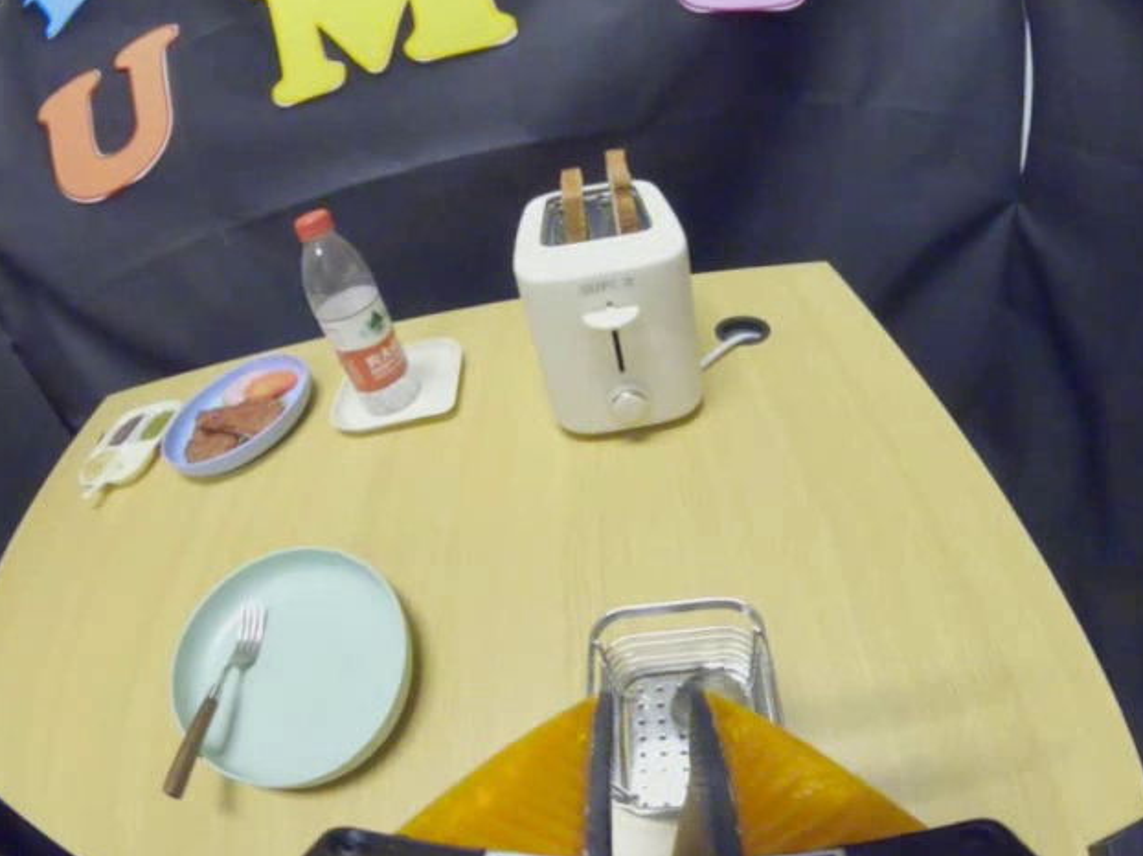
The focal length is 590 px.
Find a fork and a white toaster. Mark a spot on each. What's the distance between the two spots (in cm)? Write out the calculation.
Fork: pixel (256, 614), depth ≈ 35.0 cm
White toaster: pixel (607, 283), depth ≈ 38.0 cm
Difference in the image plane ≈ 37.5 cm
Depth difference = 38.0 - 35.0 = 3.0 cm
Total distance = √(difference in the image plane² + depth difference²) = √(37.5² + 3.0²) = 37.6 cm
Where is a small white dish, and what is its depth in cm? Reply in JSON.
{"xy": [436, 357], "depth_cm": 61.6}
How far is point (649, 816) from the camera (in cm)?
23.4
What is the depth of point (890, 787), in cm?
23.6
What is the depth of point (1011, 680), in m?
0.28
